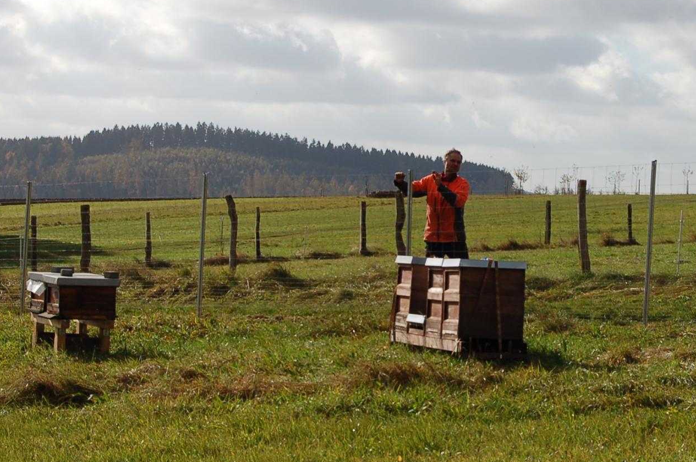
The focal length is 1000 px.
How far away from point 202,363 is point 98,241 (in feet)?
108

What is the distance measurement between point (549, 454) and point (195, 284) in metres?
14.1

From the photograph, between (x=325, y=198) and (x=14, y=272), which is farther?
(x=325, y=198)

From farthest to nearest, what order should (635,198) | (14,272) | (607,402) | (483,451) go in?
(635,198) → (14,272) → (607,402) → (483,451)

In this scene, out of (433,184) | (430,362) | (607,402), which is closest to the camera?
(607,402)

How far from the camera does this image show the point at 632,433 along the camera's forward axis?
26.2 ft

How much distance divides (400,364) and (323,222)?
40352mm

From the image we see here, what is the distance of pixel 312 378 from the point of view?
10.3 meters

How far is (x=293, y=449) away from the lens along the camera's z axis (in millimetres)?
7929

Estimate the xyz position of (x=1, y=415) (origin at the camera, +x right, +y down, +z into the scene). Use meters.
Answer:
(-3.22, 1.72, 9.66)

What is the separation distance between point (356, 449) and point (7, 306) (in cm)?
1188

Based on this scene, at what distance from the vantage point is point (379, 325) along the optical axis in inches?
565

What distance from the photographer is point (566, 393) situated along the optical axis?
30.8 feet

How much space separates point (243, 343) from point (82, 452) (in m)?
5.06

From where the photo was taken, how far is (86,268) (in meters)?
25.2

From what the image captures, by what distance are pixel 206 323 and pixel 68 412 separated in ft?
17.2

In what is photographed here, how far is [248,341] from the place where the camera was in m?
13.3

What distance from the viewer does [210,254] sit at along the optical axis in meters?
34.4

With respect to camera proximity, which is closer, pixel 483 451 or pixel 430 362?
pixel 483 451

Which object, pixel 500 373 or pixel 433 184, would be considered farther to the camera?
pixel 433 184

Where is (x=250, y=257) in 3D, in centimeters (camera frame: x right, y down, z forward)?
(-294, 81, 3060)

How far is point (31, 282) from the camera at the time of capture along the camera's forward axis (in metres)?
13.9

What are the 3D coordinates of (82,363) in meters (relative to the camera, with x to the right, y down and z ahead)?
(-3.07, 1.53, 11.95)
